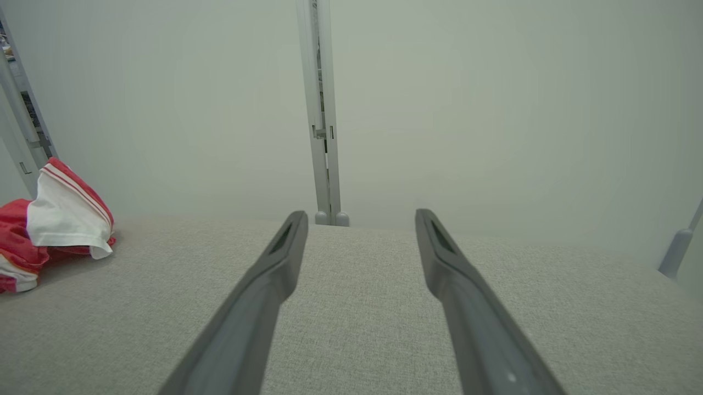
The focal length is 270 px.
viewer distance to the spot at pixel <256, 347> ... 0.063 meters.
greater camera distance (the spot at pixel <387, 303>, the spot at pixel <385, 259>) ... The spot at pixel <385, 259>.
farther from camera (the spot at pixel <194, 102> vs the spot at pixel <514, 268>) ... The spot at pixel <194, 102>.
